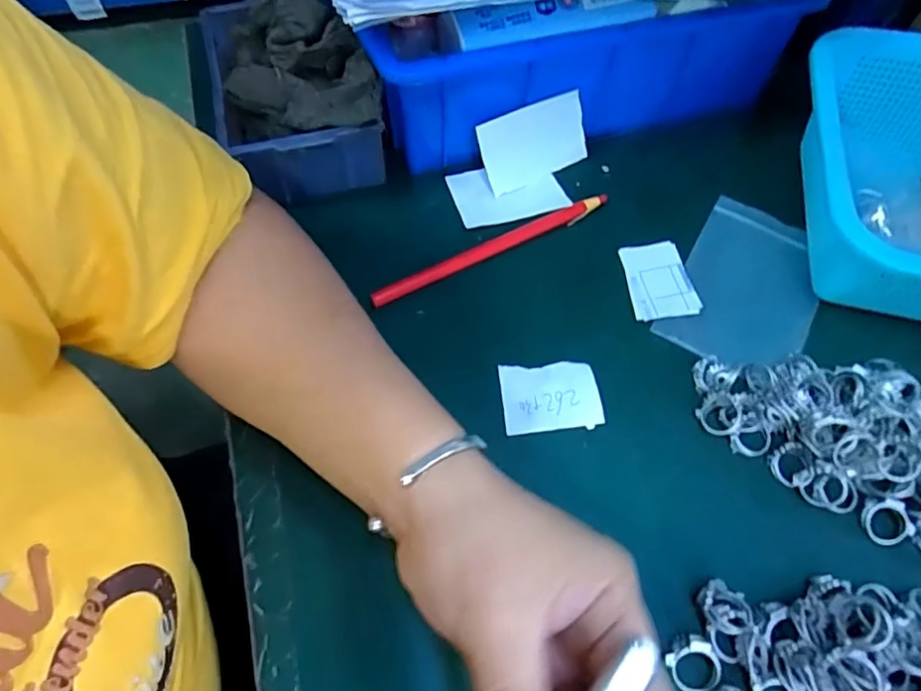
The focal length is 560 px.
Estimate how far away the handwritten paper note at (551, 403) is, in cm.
30.7
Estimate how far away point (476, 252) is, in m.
0.347
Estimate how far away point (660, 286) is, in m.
0.341
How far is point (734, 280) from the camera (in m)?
0.336
